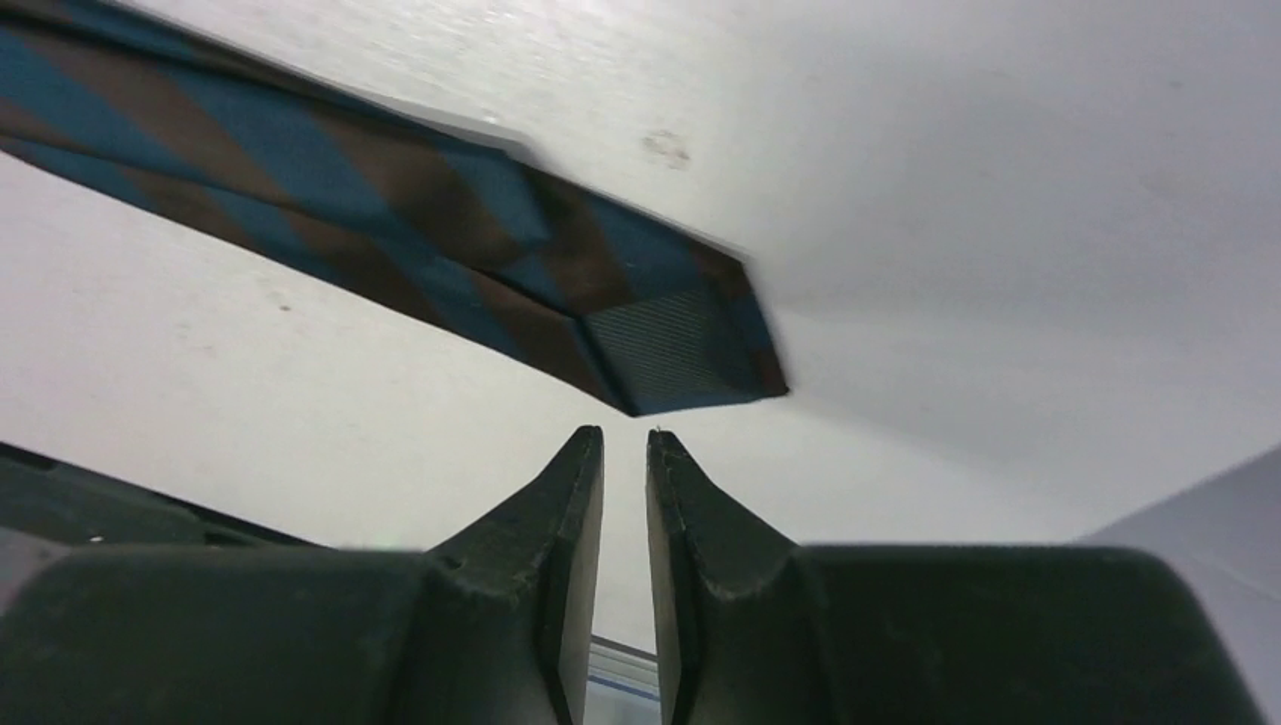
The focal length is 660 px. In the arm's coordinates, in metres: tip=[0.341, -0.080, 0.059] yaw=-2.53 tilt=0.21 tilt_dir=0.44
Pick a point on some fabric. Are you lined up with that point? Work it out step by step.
Fabric: at (398, 210)
Going straight down, the gripper lands at: (655, 316)
Gap right in the picture ≈ -0.067 m
Gap up in the picture ≈ 0.025 m
Picture right, in the arm's axes = (cos(yaw), sin(yaw)) = (cos(-2.53), sin(-2.53)) = (-0.819, -0.574)
Picture up, in the arm's axes = (-sin(yaw), cos(yaw)) = (0.574, -0.819)
Move = gap right * picture right + gap up * picture up = -0.067 * (-0.819, -0.574) + 0.025 * (0.574, -0.819) = (0.069, 0.018) m
Goal = tip + move = (0.341, -0.080) + (0.069, 0.018) = (0.410, -0.062) m
Distance to move = sqrt(0.069^2 + 0.018^2) = 0.071 m
Lined up (within 0.02 m)? 0.071 >= 0.02, so no
